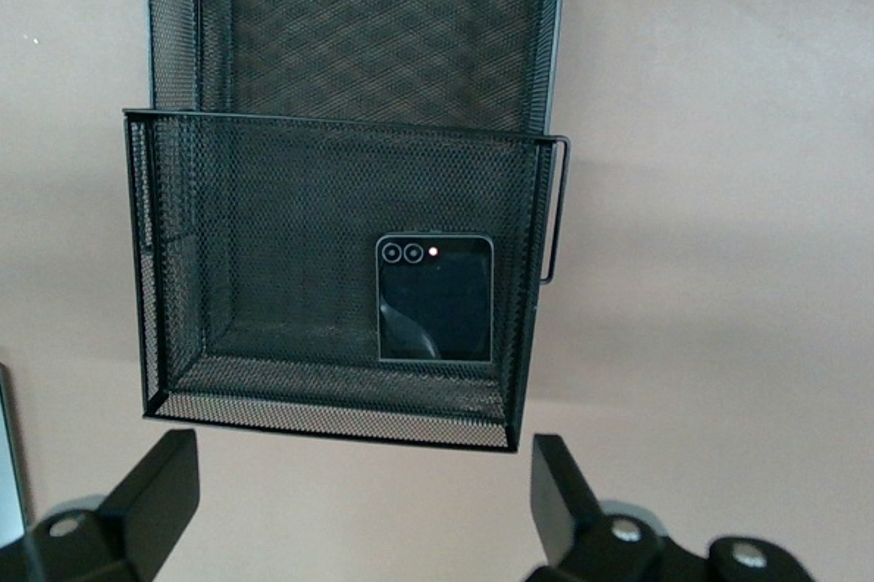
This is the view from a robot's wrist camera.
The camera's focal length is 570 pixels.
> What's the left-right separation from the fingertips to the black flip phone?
Right by 0.029 m.
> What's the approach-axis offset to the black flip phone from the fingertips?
0.185 m.
